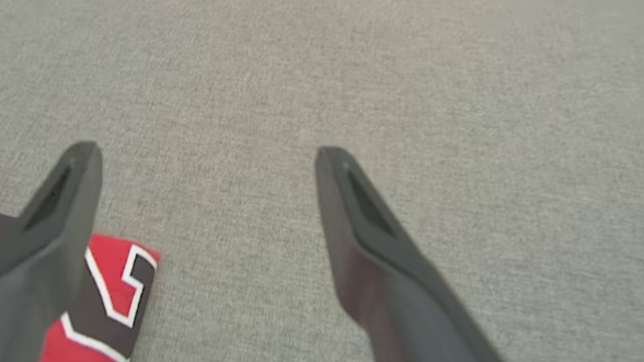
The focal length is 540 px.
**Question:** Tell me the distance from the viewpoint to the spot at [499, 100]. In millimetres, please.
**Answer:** 311

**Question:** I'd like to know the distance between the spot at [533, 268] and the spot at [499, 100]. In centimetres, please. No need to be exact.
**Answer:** 10

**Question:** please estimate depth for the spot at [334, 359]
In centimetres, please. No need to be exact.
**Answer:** 21

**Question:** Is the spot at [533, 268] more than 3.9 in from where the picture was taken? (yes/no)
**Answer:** yes

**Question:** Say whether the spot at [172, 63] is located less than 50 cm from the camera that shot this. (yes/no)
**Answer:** yes

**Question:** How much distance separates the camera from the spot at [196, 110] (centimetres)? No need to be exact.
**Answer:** 27

